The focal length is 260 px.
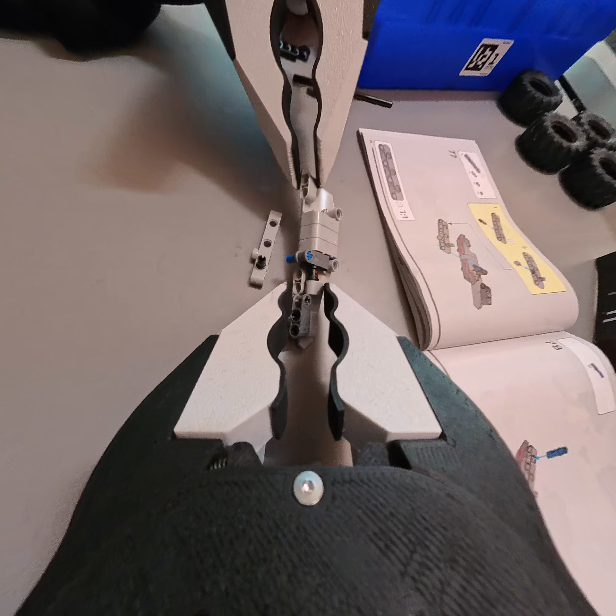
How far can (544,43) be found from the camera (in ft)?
0.840

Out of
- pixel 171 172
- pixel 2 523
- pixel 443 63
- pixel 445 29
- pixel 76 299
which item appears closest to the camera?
pixel 2 523

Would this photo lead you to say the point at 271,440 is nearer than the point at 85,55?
Yes

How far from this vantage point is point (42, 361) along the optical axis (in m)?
0.126

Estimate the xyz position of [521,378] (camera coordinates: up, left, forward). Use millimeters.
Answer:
(-44, -135, 163)

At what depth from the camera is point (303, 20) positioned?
15.2cm

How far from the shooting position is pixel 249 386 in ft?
0.244

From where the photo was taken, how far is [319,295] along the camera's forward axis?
0.482ft

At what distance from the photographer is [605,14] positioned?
24.4 centimetres

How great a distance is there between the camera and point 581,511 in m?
0.155

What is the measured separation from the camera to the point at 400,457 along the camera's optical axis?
61 mm

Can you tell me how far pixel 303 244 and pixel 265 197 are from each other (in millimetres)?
62

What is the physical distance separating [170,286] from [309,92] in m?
0.211

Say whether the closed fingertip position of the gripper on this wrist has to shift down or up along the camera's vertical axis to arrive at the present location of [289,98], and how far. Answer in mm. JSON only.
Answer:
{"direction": "up", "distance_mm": 98}

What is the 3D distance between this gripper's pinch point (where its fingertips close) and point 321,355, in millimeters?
44

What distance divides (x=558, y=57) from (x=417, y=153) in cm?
22.0

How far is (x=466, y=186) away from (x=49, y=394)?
0.322 metres

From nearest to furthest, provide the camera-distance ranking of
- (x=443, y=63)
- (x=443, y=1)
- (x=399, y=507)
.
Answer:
(x=399, y=507) < (x=443, y=1) < (x=443, y=63)

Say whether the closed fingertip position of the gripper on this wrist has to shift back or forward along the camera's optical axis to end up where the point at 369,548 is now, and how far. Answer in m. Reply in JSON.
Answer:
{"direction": "back", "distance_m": 0.110}

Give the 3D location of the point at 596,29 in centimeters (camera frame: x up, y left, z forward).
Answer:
(27.6, -28.6, 25.6)

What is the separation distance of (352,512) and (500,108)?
1.349ft

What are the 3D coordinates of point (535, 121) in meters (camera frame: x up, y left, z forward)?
(0.187, -0.228, 0.259)

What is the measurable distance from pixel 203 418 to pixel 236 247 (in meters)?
0.123

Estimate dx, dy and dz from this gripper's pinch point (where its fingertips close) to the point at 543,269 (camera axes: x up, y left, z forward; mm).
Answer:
(14, -179, 44)

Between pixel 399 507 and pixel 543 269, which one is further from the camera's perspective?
pixel 543 269

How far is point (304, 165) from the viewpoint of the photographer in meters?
0.195

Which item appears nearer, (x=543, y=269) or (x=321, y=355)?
(x=321, y=355)
